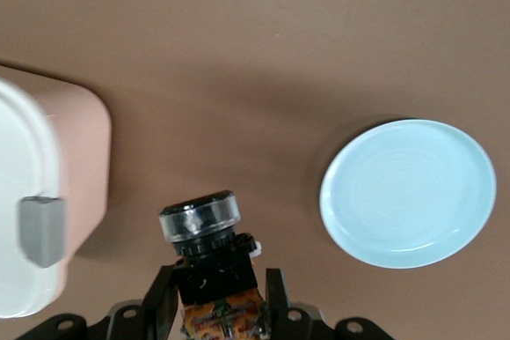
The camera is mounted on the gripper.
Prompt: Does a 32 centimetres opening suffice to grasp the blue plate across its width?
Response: yes

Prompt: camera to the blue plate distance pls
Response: around 39.0 centimetres

